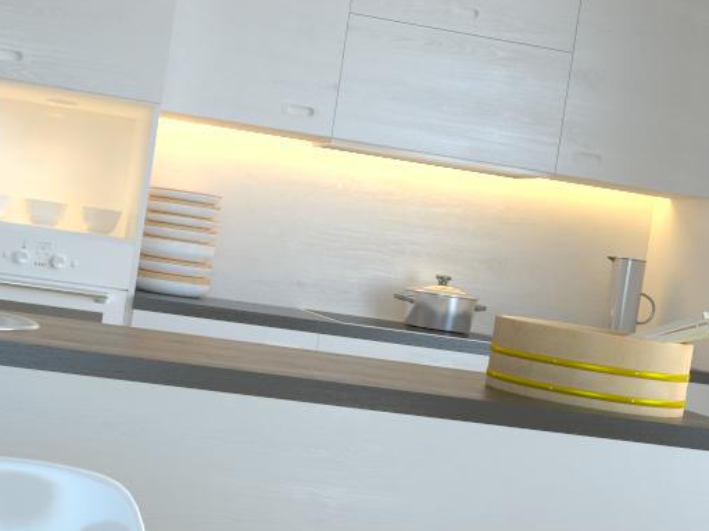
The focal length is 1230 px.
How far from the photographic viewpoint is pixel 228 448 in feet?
6.59

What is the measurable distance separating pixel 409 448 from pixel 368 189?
2.52 m

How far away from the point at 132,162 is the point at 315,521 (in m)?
2.35

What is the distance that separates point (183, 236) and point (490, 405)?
2.14 meters

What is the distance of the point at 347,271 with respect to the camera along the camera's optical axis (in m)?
4.54

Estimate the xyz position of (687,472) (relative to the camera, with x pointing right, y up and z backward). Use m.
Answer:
(0.58, -0.36, -2.25)

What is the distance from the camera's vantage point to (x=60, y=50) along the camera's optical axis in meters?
3.64

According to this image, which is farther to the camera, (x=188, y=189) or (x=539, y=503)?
(x=188, y=189)

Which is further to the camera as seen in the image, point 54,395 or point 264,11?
point 264,11

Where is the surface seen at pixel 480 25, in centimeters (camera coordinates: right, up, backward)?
(42, 81, -423)

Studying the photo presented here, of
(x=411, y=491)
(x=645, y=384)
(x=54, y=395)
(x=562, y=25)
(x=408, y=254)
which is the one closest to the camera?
(x=54, y=395)

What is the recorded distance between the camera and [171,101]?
394 centimetres

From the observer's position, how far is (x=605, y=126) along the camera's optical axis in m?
4.37

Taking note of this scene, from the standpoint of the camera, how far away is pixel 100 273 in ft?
12.2

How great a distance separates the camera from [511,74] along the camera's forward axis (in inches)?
168

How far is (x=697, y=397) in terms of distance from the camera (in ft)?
14.1

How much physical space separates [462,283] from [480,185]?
1.23 ft

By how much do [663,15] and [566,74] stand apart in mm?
413

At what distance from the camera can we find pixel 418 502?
2.11 metres

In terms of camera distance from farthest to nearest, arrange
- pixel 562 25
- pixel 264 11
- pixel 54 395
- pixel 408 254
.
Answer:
pixel 408 254 → pixel 562 25 → pixel 264 11 → pixel 54 395

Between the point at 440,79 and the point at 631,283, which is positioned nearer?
the point at 440,79

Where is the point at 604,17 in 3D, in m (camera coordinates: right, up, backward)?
(0.85, 0.85, -4.36)

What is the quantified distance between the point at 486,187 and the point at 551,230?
308 millimetres
